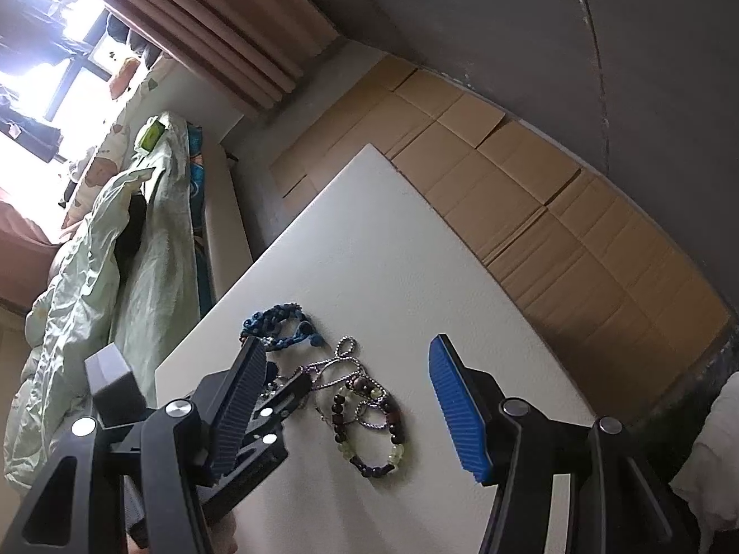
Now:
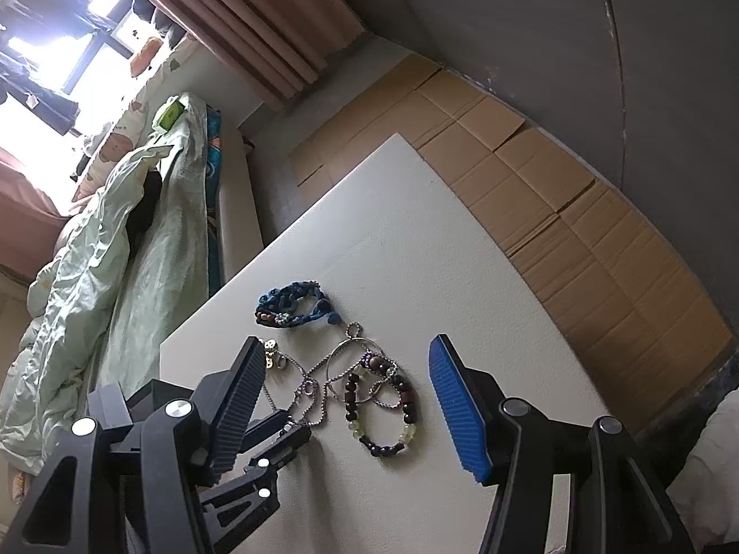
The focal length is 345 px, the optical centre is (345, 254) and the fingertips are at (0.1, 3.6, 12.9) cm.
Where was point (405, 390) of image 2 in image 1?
[390, 411]
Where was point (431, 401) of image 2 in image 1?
[419, 418]
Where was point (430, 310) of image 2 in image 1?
[401, 323]
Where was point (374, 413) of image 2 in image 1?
[361, 435]
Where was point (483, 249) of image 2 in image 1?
[457, 257]
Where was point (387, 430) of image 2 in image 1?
[376, 451]
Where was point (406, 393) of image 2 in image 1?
[391, 414]
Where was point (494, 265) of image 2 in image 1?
[469, 274]
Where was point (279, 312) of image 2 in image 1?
[263, 336]
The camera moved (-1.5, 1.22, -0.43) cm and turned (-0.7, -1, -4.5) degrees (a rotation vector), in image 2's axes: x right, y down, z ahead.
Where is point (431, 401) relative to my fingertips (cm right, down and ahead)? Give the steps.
In image 1: (419, 418)
Lens distortion: too large to triangulate
Depth ≈ 20.3 cm
Right of the camera ≈ 5.6 cm
Down from the camera ≈ 9.5 cm
Offset = (right, down, depth) − fingertips = (5.6, 9.5, 20.3) − (0.1, 3.6, 12.9) = (5.5, 5.9, 7.4) cm
Would closing now pinch that exact spot? no
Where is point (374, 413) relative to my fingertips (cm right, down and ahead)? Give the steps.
In image 1: (361, 435)
Lens distortion: too large to triangulate
Depth ≈ 22.4 cm
Right of the camera ≈ 2.0 cm
Down from the camera ≈ 11.2 cm
Offset = (right, down, depth) − fingertips = (2.0, 11.2, 22.4) − (0.1, 3.6, 12.9) = (1.9, 7.6, 9.5) cm
Would closing now pinch that exact spot? no
